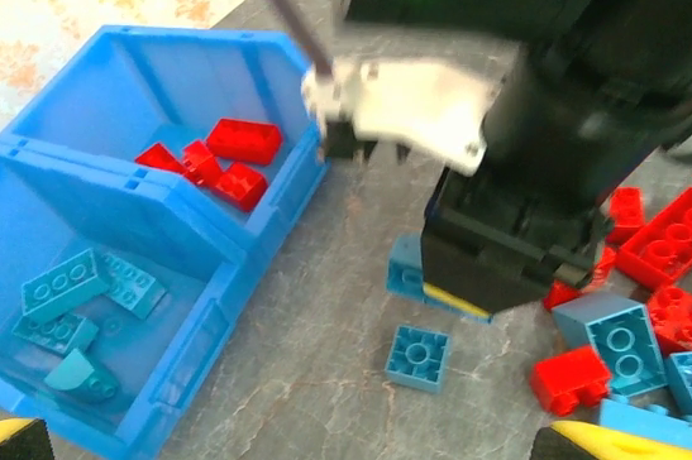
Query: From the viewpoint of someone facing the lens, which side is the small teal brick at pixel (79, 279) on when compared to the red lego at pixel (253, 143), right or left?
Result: right
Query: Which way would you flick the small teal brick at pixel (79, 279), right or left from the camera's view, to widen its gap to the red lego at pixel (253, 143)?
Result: left
